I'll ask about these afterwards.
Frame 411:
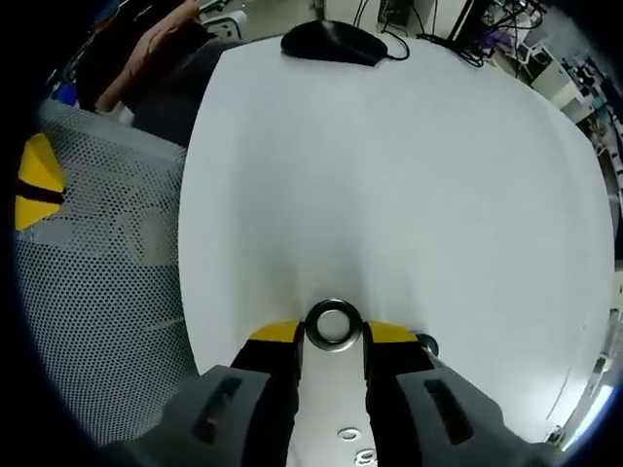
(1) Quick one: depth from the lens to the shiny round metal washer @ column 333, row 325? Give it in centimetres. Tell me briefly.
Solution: About 12.3 cm.
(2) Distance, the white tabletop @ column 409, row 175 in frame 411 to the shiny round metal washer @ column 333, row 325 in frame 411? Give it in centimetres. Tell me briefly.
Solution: Estimated: 11.6 cm.
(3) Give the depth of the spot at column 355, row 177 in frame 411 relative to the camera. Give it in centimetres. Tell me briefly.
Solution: Approximately 13.6 cm.
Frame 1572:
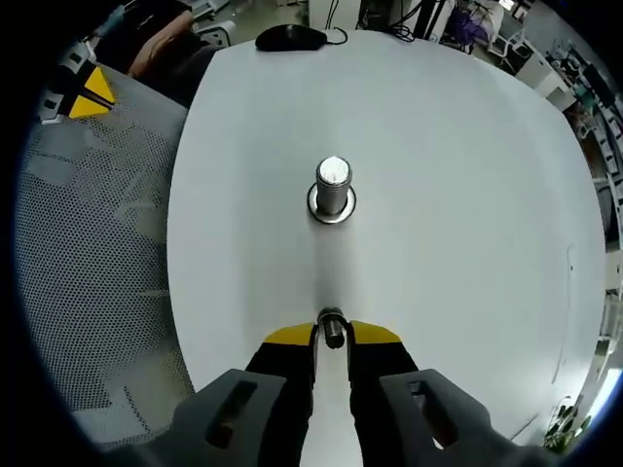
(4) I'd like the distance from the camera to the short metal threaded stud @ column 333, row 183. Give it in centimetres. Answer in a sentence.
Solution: The depth is 10.3 cm.
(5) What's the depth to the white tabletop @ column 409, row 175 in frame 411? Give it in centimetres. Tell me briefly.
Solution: About 13.6 cm from the camera.
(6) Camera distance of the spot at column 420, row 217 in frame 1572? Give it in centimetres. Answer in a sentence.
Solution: The camera is 16.6 cm from the spot at column 420, row 217 in frame 1572.
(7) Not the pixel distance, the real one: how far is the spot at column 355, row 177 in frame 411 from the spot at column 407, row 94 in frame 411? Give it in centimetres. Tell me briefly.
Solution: Around 10.6 cm.
